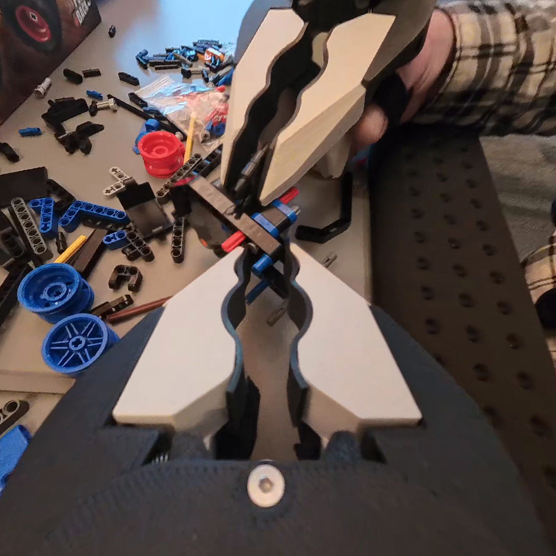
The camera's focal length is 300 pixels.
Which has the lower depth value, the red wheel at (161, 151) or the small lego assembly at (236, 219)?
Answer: the small lego assembly
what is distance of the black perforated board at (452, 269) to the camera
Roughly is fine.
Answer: 20 cm
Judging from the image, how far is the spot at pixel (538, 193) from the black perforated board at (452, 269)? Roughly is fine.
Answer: 162 cm
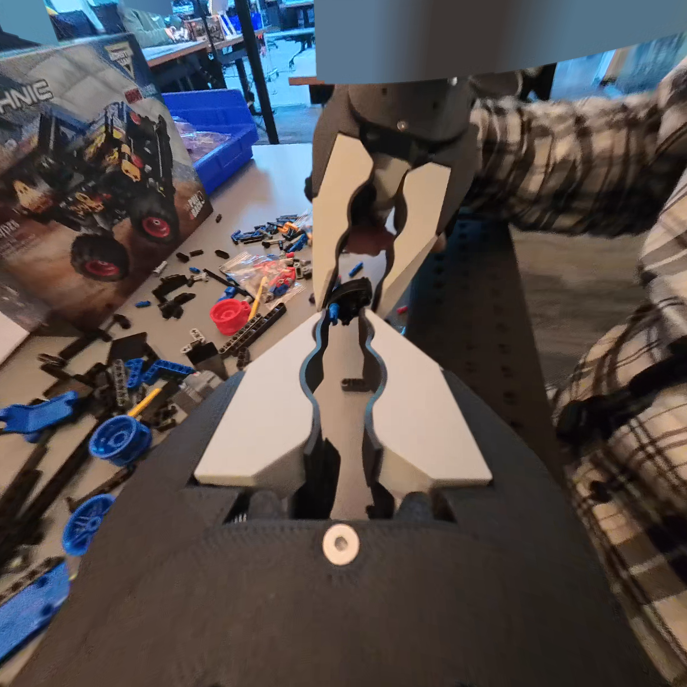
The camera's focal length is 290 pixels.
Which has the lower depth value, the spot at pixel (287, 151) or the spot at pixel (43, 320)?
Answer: the spot at pixel (43, 320)
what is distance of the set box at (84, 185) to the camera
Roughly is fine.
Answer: 28 cm
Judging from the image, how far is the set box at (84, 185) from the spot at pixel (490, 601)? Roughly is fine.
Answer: 40 cm
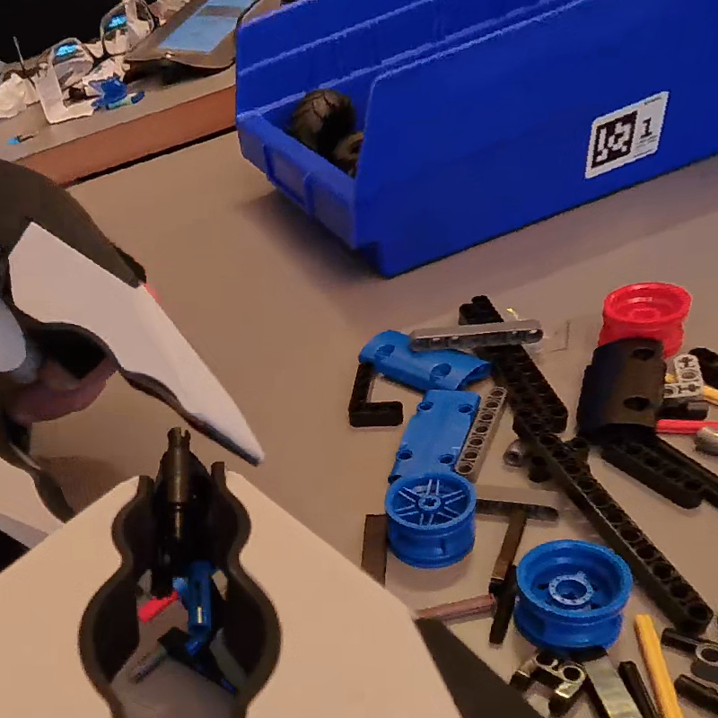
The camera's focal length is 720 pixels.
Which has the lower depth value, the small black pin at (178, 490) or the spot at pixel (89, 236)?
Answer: the small black pin at (178, 490)
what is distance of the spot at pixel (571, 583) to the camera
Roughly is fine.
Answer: 24 cm
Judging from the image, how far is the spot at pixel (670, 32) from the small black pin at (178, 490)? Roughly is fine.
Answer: 38 cm
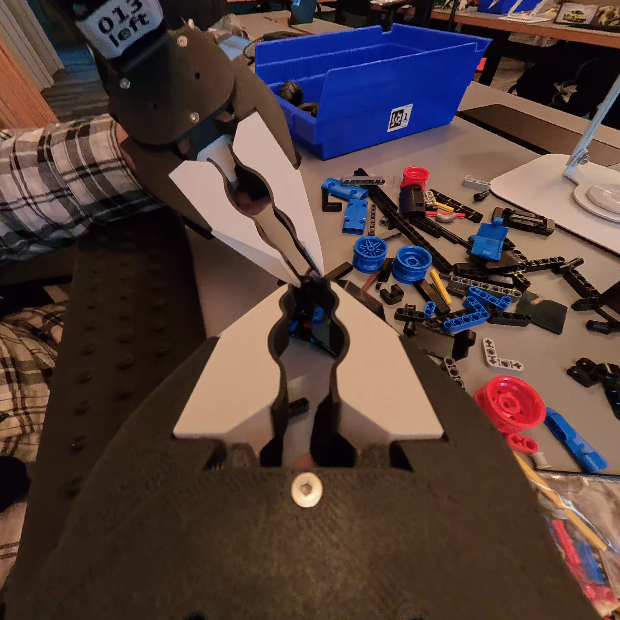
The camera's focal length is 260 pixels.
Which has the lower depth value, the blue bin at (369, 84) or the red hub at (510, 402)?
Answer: the red hub
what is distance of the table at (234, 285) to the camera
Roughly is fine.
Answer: 24 cm
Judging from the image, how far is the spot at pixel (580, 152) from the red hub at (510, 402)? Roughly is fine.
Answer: 35 cm
